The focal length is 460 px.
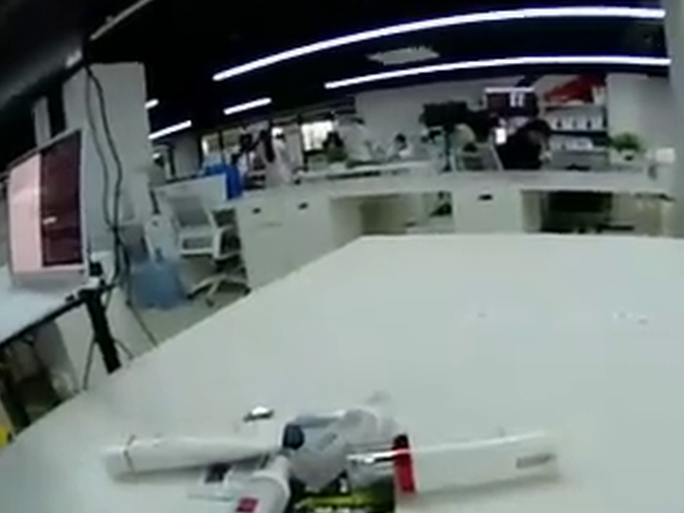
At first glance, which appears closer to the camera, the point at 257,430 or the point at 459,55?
the point at 257,430

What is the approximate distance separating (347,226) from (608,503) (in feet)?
9.270

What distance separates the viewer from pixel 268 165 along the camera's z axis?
16.051ft

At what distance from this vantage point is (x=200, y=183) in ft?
11.826

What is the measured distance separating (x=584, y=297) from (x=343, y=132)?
5177 mm

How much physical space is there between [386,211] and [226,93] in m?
3.382

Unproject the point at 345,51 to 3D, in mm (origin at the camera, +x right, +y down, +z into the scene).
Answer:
(-38, -2616, 5454)

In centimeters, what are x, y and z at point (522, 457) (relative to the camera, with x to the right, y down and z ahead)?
(12.8, 14.3, 28.8)

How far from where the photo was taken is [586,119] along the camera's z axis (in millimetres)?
5028

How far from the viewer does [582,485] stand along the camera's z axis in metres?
0.269

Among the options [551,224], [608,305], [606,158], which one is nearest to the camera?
[608,305]

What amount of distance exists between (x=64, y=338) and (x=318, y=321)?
1735mm

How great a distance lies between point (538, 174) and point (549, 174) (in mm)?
85

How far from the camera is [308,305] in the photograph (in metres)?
0.784

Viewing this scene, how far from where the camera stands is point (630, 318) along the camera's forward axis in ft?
1.740

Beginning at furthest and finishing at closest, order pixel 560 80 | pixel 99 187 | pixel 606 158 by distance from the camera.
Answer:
pixel 560 80
pixel 99 187
pixel 606 158

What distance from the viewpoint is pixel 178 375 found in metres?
0.582

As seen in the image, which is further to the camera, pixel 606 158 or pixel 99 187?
pixel 99 187

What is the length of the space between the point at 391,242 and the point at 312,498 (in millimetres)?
946

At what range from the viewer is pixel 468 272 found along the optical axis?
0.841 meters

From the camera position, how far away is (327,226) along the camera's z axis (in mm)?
2886

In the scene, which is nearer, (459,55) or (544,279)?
(544,279)

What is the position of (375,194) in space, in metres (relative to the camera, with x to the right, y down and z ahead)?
(0.209, -0.400, 2.913)
